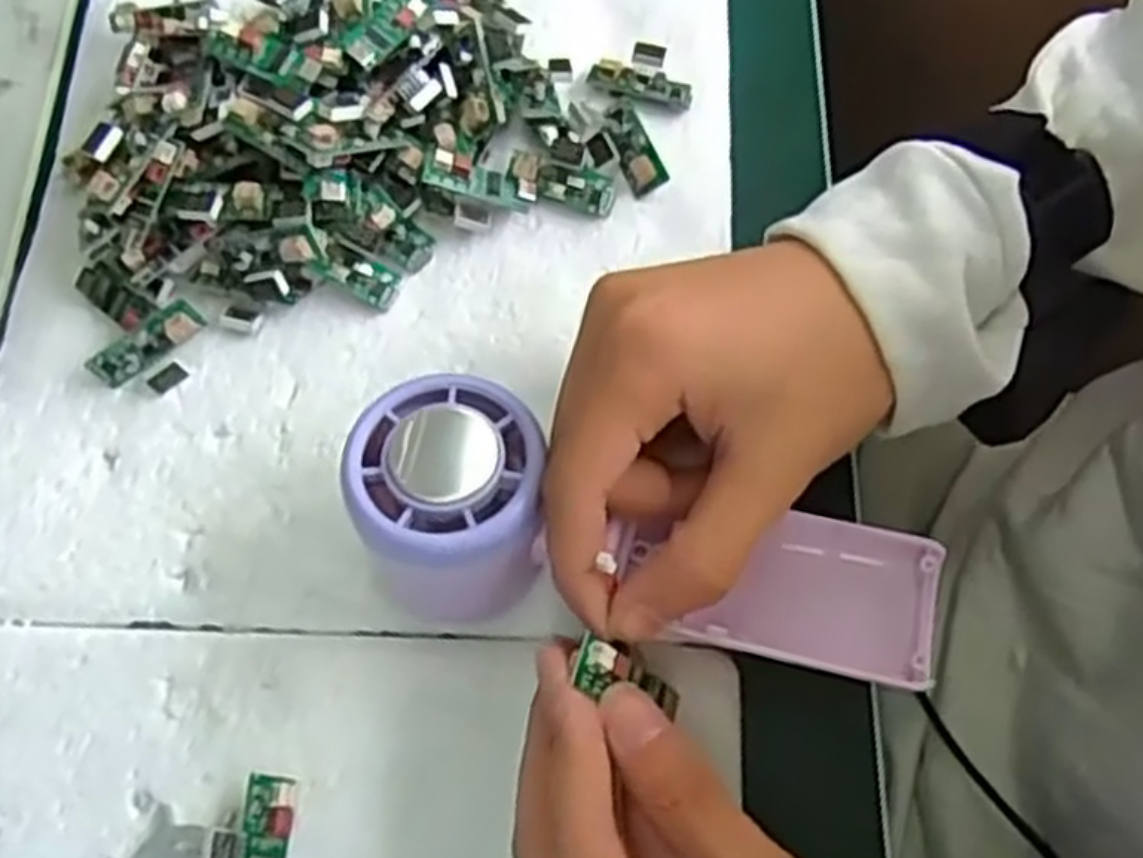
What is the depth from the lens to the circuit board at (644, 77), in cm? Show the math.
Edge pixels: (586, 72), (692, 95)
True size across the view ≈ 4.1 cm
Size in the image = sqrt((692 - 586)^2 + (95 - 72)^2) = 108 px
Focal length ≈ 1090 px
Distance from the camera = focal length * true size / size in the image = 1090 * 4.1 / 108 = 41.4 cm
